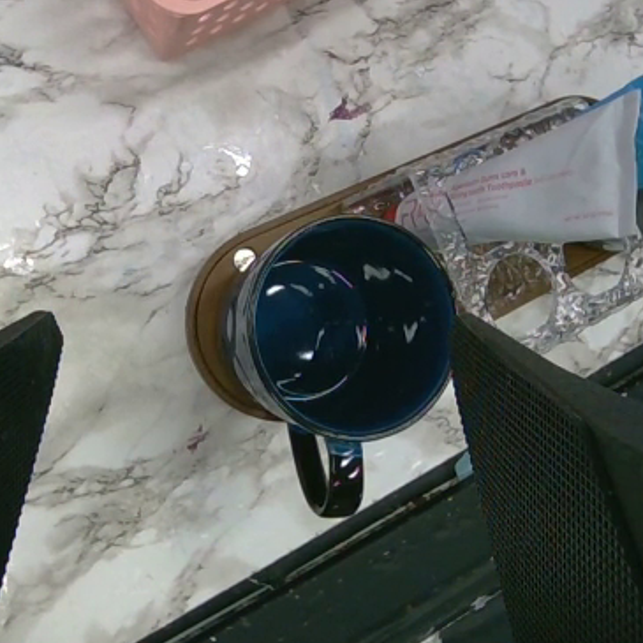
<question>How far to the left or right of where the gripper is pointing is the dark blue cup at pixel x=339, y=319, in cm?</question>
<answer>3.4 cm right</answer>
<question>find the forward offset of the dark blue cup at pixel x=339, y=319 from the fingertips along the gripper's axis
(in cm)</question>
<answer>11.1 cm</answer>
<question>How far does the hand have to reach forward to get level with the brown tray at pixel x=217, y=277, in cm?</question>
<answer>12.5 cm</answer>
<question>Left or right: which way must the jaws travel to line up with the brown tray?</question>
<answer>Left</answer>
